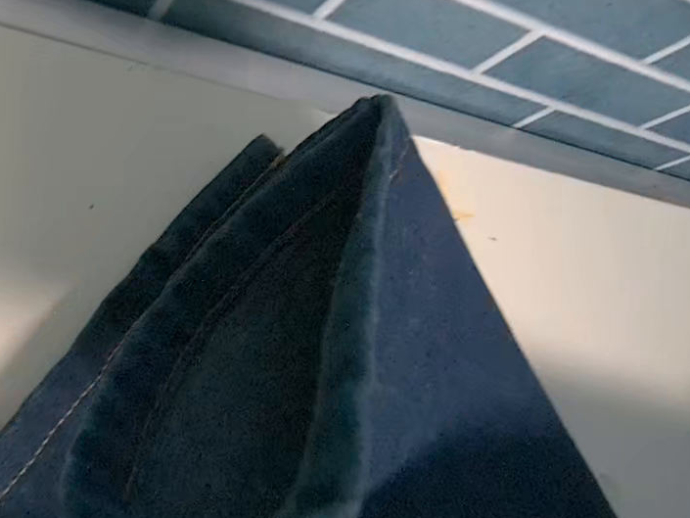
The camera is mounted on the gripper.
How much extra depth does the spot at (606, 436) have over the spot at (2, 366) in cm? Roughly is fine. Write numbers in words.
Answer: sixteen centimetres
How far would I have to move to get from the spot at (2, 366) to the spot at (69, 87) in a straight line in cm? Roughly is fine. Write numbers in words.
Answer: nine centimetres
Find the depth of the spot at (549, 27). Report lengths in cm. Roughly is fine. Write numbers in words.
Answer: thirty centimetres
